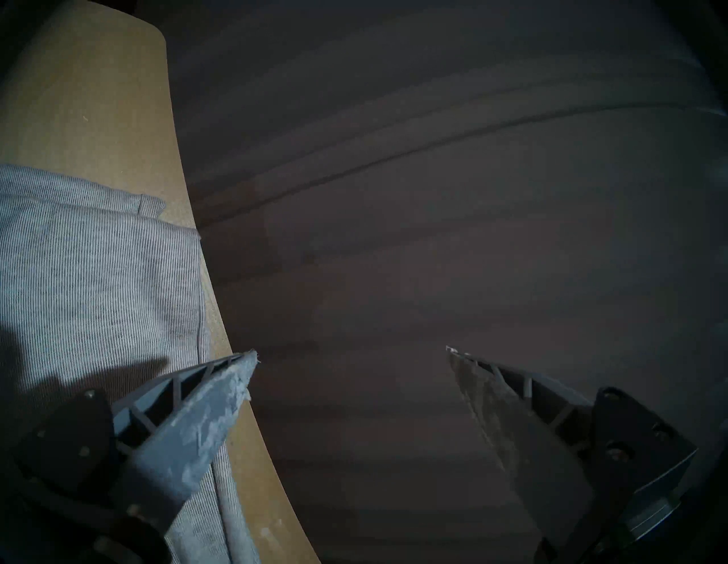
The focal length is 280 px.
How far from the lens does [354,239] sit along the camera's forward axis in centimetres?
70.6

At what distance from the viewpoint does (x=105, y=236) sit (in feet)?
0.45

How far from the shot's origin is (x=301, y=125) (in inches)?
26.65

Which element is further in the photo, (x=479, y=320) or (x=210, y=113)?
(x=210, y=113)

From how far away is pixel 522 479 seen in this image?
0.07m

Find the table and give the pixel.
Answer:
(78,98)

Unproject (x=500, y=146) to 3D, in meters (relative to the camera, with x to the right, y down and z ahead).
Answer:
(0.318, -0.297, 0.578)

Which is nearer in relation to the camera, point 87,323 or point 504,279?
point 87,323

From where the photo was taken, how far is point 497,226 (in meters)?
0.61

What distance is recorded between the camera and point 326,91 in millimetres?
643

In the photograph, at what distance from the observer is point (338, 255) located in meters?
0.72

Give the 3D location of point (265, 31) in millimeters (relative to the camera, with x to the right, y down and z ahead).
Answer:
(-252, -679, 641)

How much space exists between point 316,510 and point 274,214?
105.2 cm

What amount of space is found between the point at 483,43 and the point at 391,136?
0.996ft

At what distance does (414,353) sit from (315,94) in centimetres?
70.5

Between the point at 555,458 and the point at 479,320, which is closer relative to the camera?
the point at 555,458

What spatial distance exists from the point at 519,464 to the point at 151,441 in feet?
0.31

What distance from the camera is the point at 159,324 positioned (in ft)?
0.54
